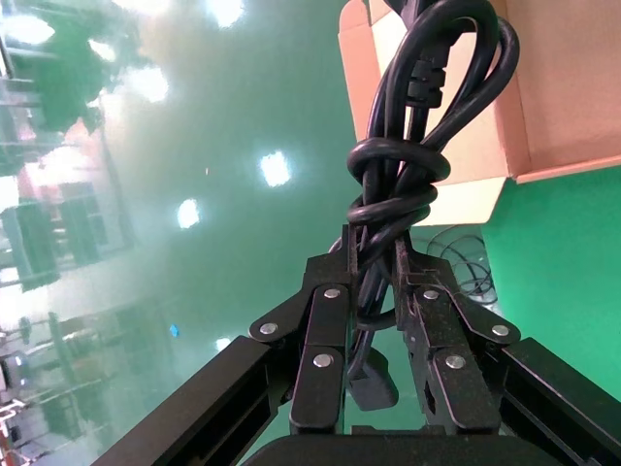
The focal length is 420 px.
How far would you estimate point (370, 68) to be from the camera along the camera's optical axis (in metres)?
0.565

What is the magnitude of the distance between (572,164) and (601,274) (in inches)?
4.76

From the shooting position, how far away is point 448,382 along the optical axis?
8.7 centimetres

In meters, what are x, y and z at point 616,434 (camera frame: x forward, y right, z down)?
(0.073, 0.058, 0.038)

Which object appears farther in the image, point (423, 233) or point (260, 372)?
point (423, 233)

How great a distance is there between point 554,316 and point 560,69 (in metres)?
0.268

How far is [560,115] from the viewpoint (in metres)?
0.416

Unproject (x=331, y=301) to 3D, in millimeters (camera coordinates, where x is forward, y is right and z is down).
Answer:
(118, 6, 19)

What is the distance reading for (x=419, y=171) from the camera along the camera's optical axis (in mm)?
142

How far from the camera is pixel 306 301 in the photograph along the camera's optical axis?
0.405 feet

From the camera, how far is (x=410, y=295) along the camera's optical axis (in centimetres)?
12.7

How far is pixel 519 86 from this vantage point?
43.9 cm

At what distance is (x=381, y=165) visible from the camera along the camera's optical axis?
0.477 feet

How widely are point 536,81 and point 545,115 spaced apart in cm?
3.8

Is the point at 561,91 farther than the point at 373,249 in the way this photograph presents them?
Yes

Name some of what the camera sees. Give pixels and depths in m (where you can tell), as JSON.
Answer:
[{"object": "power cord", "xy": [405, 165]}, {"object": "thin cable", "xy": [462, 261]}, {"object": "box", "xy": [618, 78], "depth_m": 0.376}]

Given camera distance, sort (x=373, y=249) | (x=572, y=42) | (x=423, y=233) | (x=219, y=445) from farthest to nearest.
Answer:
(x=423, y=233) > (x=572, y=42) > (x=373, y=249) > (x=219, y=445)

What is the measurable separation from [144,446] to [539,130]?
0.473m
